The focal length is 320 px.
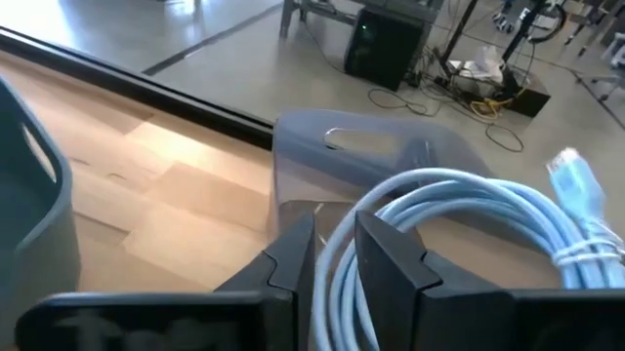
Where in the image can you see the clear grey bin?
(391,155)

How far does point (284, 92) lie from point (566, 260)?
2076 millimetres

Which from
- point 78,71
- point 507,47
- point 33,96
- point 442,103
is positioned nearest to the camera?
point 33,96

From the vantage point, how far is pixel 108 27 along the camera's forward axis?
2.239 meters

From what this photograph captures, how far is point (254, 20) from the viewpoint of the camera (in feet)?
9.630

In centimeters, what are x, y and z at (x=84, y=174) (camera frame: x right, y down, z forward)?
(-17.0, 0.1, 23.6)

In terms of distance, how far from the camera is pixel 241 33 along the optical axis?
2651 millimetres

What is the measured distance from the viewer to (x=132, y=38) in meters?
2.199

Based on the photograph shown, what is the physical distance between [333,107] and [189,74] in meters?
0.942

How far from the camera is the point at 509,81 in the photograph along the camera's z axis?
2.554 metres

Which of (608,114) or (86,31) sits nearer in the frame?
(86,31)

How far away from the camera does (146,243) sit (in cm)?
20.7

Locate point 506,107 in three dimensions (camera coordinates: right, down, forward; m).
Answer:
(1.629, -0.545, 2.643)

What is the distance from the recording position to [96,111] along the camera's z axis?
29.0 centimetres

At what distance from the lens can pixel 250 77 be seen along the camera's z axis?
215.2 cm

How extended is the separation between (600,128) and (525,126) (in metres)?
0.914

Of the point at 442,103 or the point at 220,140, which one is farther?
the point at 442,103

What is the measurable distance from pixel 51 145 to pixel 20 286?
0.062m
